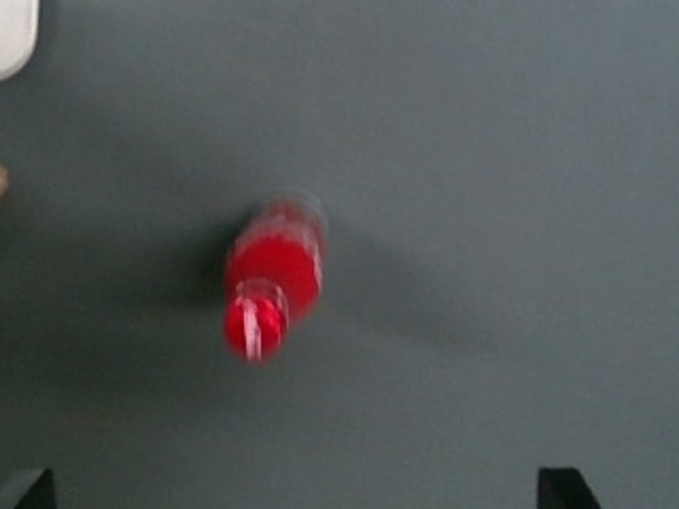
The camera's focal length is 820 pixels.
sensor-to-surface at x=175, y=244 distance (cm) = 56.0
viewer distance to the surface at x=380, y=331 (cm) = 57.5
lens-to-surface at x=597, y=64 distance (cm) = 52.7
distance between the surface at x=597, y=64 and the surface at x=467, y=495 (cm) = 31.8
